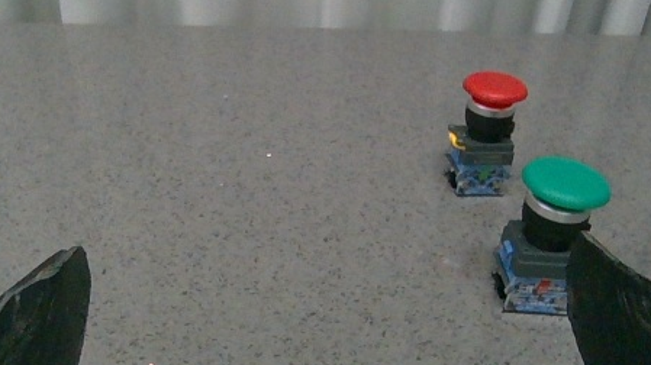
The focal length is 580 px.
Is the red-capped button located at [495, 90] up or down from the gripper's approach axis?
Down.
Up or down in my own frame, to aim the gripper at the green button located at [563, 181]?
Down.
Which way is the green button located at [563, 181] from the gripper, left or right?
Right.
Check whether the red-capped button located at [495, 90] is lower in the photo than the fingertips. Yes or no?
No.
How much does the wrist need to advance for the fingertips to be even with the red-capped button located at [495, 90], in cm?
24.2 cm.
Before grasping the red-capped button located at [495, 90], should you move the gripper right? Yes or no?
Yes.
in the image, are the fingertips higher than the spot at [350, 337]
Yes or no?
Yes.
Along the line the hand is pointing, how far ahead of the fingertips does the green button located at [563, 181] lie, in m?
0.139 m.
